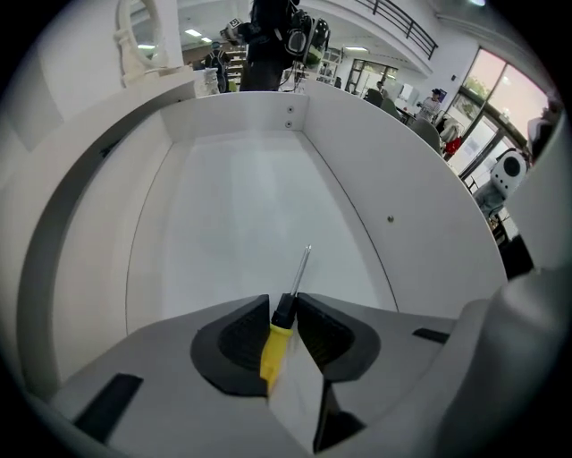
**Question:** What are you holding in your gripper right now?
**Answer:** I'm holding a screwdriver with a yellow and black handle.

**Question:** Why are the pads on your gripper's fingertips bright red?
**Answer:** They're not red; they're black.

**Question:** Is the surface at (393, 223) nearer the camera than the surface at (198, 209), or is it the reverse?
**Answer:** The surface at (393, 223)

**Question:** Who is nearer to the camera, the surface at (314, 279) or the surface at (264, 209)?
**Answer:** The surface at (314, 279)

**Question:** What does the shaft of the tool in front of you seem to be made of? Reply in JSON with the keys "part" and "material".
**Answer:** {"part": "shaft", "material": "metal"}

**Question:** Could you check if the spot at pixel (234, 201) is closer to the camera than 30 cm?
**Answer:** Yes

